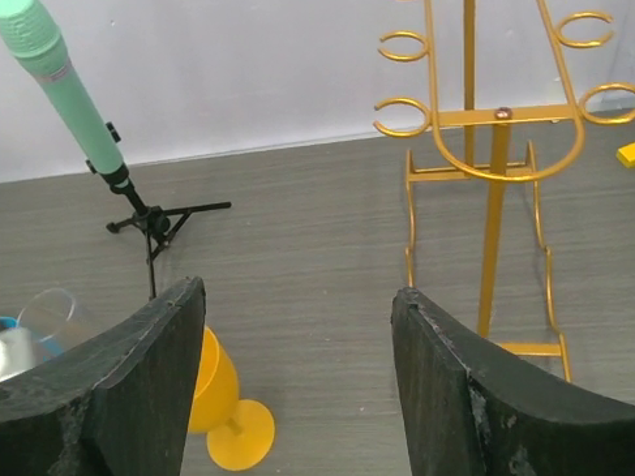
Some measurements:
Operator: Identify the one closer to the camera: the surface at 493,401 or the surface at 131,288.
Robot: The surface at 493,401
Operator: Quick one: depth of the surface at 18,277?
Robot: 817 mm
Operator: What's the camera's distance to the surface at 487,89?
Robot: 788 mm
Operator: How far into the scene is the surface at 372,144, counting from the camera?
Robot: 821 mm
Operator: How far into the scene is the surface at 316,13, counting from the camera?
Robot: 716 mm
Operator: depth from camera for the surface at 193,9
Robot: 722 mm
